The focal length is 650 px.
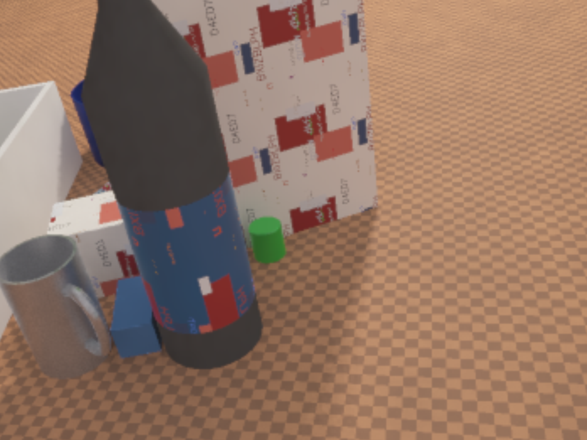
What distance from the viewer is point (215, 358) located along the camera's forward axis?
1.714 feet

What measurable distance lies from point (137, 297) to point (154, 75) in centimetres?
23.4

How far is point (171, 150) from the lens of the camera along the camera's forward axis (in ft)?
1.394

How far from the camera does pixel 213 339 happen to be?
512 millimetres

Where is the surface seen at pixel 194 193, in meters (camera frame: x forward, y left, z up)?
(0.447, 0.068, 0.019)

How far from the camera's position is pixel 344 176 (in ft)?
2.194

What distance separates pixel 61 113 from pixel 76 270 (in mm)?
413

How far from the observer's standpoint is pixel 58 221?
0.613 metres

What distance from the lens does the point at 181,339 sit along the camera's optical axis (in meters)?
0.514

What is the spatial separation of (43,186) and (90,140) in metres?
0.135

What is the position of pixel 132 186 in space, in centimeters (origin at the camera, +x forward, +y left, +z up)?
(43.9, 11.0, 2.3)

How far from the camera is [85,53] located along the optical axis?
54.16 inches

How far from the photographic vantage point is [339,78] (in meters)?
0.616

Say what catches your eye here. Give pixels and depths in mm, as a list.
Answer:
- bottle (169,172): 432 mm
- cylinder (267,240): 626 mm
- mug (54,305): 501 mm
- box (134,321): 541 mm
